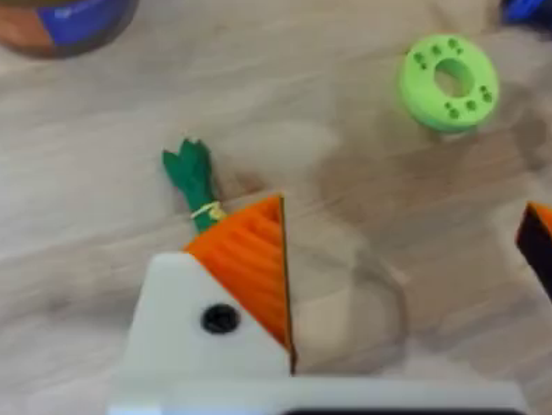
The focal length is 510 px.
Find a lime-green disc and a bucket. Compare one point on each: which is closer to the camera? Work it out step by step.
Lime-green disc: pixel (444, 110), depth ~ 43.2 cm
Bucket: pixel (63, 17), depth ~ 33.7 cm
Compare the depths: 33.7 < 43.2
Closer: bucket
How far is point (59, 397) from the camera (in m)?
0.336
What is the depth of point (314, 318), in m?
0.385
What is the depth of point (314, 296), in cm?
38.9
